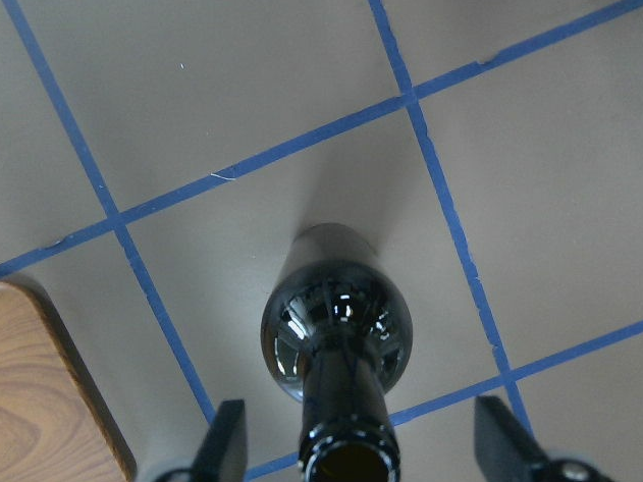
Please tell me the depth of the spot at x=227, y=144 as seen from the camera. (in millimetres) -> Around 356 millimetres.
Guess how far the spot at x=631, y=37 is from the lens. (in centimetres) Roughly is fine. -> Around 34 centimetres.
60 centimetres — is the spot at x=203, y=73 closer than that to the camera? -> Yes.
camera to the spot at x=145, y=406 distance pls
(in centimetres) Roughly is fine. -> Around 40 centimetres.
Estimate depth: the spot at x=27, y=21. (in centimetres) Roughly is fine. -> Around 34 centimetres.
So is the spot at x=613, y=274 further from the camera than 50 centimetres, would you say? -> No.
